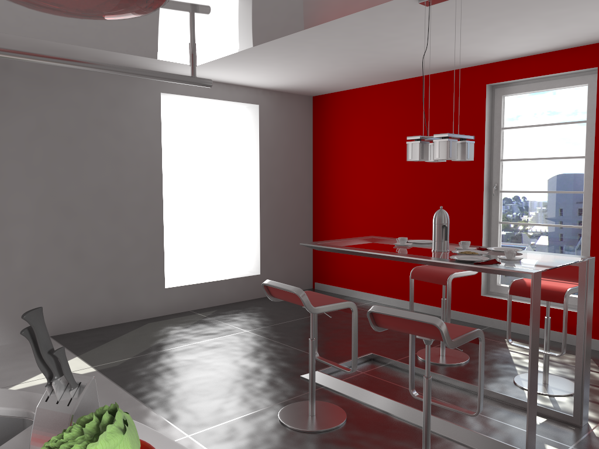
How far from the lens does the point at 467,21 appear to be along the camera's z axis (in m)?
3.76

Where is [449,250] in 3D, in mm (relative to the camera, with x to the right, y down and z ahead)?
(954, 166, 3299)

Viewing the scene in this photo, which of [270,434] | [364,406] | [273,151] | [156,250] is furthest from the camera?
[273,151]

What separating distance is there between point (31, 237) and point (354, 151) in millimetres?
3704

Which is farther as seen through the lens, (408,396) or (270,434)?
(408,396)

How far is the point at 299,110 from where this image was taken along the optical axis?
22.3 feet

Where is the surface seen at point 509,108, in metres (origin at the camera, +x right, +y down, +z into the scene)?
(2.04, -1.13, 5.06)

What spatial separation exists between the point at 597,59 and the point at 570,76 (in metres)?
0.31

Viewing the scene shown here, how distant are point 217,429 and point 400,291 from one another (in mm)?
3441

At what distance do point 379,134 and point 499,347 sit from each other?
2785mm

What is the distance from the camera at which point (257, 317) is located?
557 centimetres

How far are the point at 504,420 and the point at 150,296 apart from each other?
3.75 m

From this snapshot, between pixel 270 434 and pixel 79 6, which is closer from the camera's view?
pixel 79 6

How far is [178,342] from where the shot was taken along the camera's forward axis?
4690 millimetres

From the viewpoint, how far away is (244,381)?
377 centimetres

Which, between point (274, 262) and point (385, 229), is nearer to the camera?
point (385, 229)

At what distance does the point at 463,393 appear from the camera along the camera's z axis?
11.6 ft

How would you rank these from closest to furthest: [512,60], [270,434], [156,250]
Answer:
[270,434]
[512,60]
[156,250]

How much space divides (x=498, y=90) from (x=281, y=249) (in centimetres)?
318

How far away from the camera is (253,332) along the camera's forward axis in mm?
4998

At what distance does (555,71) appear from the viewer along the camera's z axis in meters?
4.60

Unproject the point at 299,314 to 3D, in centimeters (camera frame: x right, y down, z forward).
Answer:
(0, 99, 569)

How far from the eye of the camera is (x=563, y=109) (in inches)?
184
